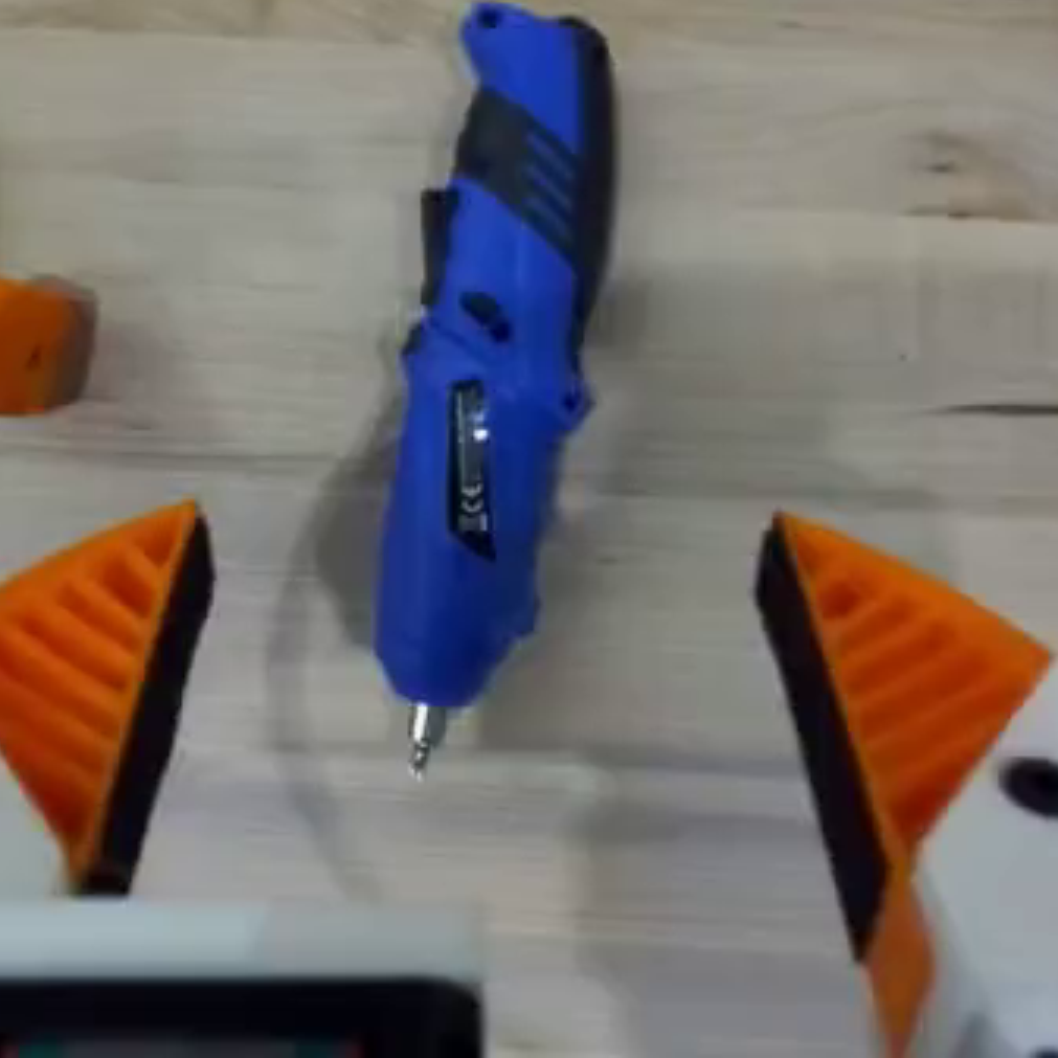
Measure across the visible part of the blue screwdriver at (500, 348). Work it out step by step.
Physical size ≈ 19.8 cm
Endpoints: (457, 708), (540, 16)
Apparent size = sqrt((540 - 457)^2 + (708 - 16)^2) = 697 px
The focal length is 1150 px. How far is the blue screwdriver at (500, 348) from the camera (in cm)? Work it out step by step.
Distance = focal length * physical size / apparent size = 1150 * 19.8 / 697 = 32.7 cm
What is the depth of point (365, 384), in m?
0.365
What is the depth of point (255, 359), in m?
0.365
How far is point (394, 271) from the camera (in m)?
0.362
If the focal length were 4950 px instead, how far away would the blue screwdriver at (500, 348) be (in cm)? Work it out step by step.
Distance = focal length * physical size / apparent size = 4950 * 19.8 / 697 = 140.6 cm
